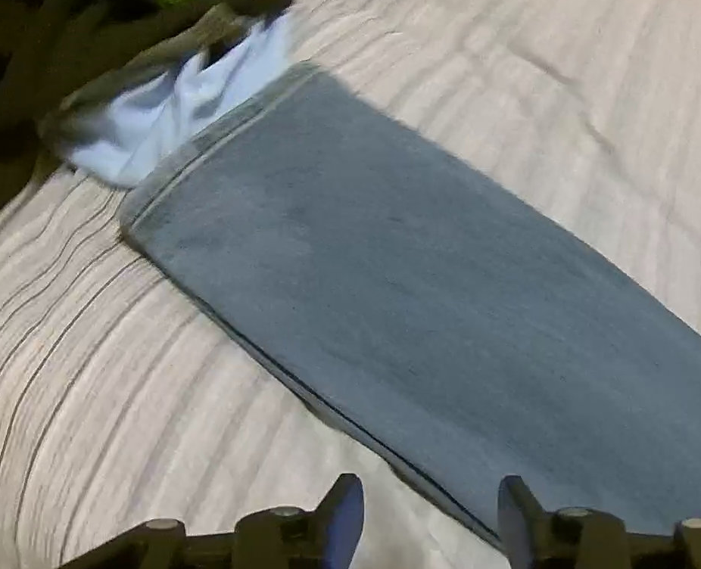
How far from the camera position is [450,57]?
405 millimetres

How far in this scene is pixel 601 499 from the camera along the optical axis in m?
0.238

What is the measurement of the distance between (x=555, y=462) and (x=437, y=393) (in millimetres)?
65

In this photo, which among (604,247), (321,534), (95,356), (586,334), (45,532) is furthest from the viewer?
(604,247)

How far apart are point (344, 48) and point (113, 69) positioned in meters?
0.169

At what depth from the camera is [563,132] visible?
393 mm

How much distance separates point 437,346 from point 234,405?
98 millimetres

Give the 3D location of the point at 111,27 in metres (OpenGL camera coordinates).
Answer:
(-0.136, 0.146, -0.274)

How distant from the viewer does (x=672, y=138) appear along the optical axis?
42.0cm

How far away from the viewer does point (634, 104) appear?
431 millimetres

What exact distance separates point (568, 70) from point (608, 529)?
1.434 feet

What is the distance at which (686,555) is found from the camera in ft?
0.242

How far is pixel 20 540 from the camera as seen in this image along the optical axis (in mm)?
191

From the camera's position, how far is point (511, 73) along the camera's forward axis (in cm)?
41.3

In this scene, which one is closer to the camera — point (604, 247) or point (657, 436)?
point (657, 436)

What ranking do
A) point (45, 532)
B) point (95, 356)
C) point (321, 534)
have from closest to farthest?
1. point (321, 534)
2. point (45, 532)
3. point (95, 356)

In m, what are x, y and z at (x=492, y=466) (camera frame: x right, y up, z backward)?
(0.062, -0.080, -0.236)

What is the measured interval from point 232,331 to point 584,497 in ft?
0.595

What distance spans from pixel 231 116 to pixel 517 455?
23.6cm

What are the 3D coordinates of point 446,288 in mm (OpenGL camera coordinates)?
(48, -2, -281)

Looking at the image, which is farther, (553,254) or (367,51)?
(367,51)

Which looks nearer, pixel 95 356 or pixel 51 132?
pixel 95 356

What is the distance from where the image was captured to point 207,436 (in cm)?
22.4
